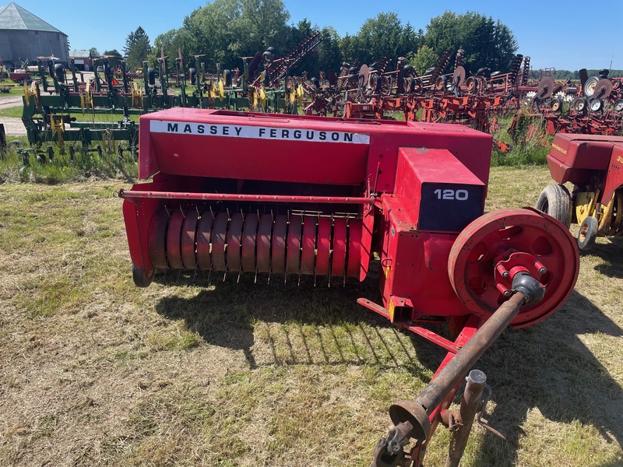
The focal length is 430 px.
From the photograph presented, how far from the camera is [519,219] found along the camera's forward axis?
2371mm

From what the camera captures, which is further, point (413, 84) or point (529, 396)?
point (413, 84)

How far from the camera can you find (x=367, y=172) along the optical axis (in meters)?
3.59

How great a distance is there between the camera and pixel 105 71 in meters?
10.3

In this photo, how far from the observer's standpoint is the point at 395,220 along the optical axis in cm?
281

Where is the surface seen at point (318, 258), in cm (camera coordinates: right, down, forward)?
(6, 20, 353)

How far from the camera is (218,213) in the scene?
372 centimetres

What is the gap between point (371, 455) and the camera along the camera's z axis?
2.35 meters

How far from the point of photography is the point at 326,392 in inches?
110

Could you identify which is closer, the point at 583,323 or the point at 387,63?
the point at 583,323

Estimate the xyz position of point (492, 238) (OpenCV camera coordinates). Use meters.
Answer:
(1.03, 0.03, 2.47)

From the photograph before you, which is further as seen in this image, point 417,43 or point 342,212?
point 417,43

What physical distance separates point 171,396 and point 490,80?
58.1ft

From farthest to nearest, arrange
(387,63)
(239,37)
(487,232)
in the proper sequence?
(239,37) → (387,63) → (487,232)

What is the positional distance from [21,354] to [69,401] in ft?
2.29

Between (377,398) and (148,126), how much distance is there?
274 cm

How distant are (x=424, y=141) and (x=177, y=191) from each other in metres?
2.32

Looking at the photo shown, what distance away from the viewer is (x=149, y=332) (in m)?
3.32

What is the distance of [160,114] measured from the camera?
3697 millimetres

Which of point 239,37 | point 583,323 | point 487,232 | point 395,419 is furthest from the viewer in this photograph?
point 239,37

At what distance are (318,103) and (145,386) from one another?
12.6m

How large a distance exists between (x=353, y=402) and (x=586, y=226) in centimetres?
363

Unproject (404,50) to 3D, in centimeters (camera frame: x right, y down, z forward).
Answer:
(1118, -2204, 5209)
